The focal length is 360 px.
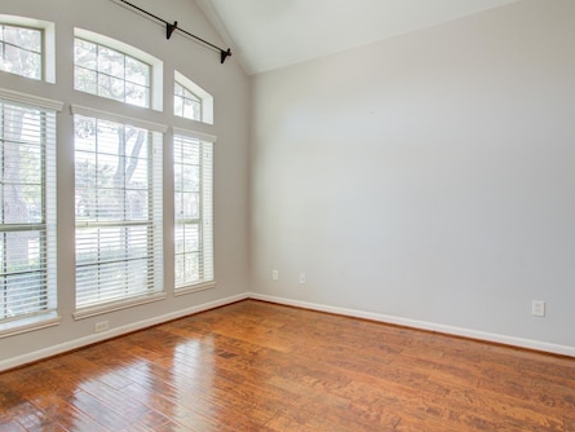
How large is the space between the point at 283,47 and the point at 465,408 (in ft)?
13.1

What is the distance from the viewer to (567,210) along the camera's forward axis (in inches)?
116

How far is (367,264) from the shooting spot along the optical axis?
3951 millimetres

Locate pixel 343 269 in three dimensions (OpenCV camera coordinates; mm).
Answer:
(635, 608, 4138)

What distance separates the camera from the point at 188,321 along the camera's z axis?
3.93 m

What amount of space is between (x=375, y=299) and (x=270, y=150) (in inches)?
88.8

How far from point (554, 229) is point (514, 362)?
1.13m

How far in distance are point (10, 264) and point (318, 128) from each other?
3240mm

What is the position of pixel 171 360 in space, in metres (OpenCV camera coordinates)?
(-0.94, 1.16, 2.94)

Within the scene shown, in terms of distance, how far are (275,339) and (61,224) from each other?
2.12 m

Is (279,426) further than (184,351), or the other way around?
(184,351)

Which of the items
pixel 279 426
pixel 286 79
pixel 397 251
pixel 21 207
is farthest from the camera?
pixel 286 79

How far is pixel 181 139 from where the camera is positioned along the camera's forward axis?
159 inches

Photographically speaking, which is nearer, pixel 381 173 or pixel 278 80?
pixel 381 173

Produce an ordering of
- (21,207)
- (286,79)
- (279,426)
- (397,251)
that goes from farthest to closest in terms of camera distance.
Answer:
1. (286,79)
2. (397,251)
3. (21,207)
4. (279,426)

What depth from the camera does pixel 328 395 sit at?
7.85 ft

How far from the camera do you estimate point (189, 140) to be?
4.12 meters

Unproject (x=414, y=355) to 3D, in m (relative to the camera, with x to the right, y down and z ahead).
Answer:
(1.06, 1.16, 3.04)

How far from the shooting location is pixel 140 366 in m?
2.82

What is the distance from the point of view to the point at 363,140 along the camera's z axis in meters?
3.95

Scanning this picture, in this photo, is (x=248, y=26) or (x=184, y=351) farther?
(x=248, y=26)

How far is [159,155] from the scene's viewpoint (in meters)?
3.76

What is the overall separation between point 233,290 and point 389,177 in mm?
2438
